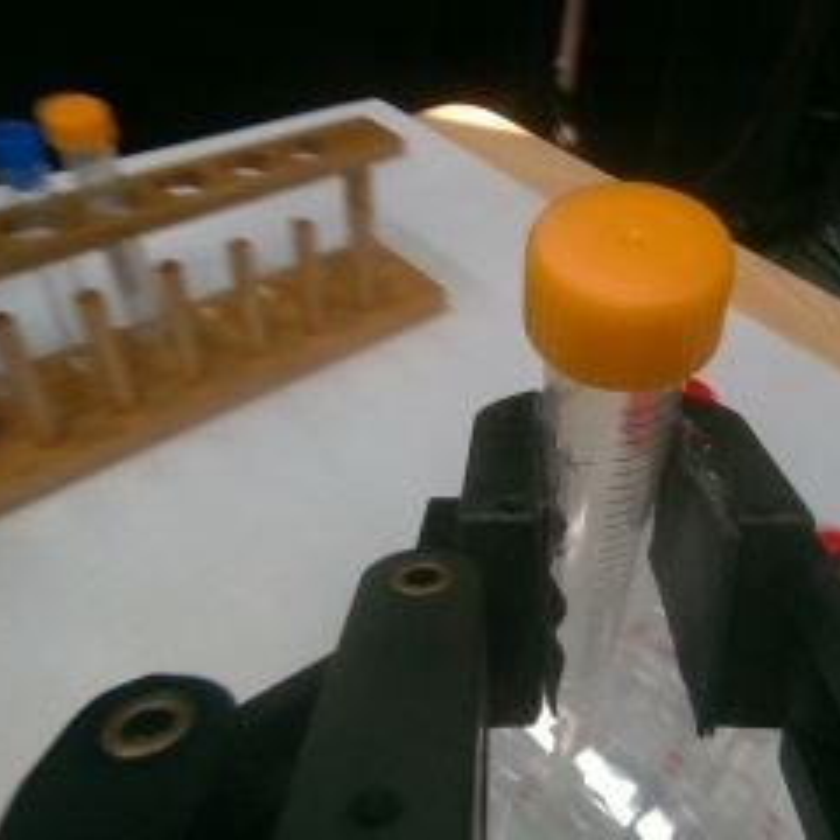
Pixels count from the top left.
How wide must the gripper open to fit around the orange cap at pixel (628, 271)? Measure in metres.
~0.016 metres
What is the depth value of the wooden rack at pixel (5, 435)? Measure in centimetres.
~30.0 centimetres
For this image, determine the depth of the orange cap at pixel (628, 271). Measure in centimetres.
~6.0 centimetres
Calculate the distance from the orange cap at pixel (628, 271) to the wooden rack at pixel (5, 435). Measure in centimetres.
~32.3 centimetres
